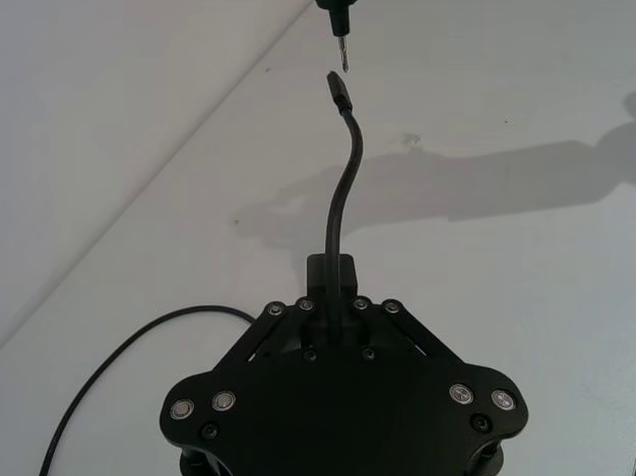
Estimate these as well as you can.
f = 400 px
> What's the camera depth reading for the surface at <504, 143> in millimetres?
366 millimetres
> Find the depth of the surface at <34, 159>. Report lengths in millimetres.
384 millimetres
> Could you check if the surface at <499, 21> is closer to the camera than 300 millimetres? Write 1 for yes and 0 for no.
0
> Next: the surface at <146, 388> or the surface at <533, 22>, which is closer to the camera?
The surface at <146, 388>
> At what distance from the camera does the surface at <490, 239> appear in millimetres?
311 millimetres
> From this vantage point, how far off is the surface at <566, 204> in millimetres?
313 millimetres
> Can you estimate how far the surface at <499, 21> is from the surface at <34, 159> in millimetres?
546 millimetres
